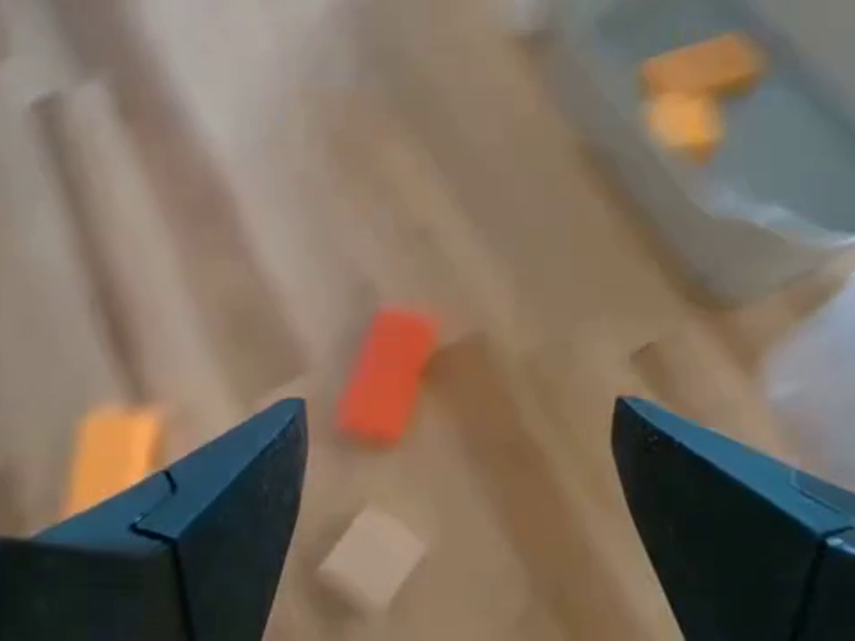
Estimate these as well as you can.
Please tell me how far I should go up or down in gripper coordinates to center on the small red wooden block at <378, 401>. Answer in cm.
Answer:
Down: 6.8 centimeters
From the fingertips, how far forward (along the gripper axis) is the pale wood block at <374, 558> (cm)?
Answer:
About 10.3 centimeters
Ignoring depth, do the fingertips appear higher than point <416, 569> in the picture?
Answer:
Yes
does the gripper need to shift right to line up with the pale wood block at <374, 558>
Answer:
No
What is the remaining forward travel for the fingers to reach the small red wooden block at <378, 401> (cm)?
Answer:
About 13.4 centimeters
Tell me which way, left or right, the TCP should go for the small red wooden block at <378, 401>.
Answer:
Left
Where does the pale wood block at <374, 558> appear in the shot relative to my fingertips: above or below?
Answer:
Below
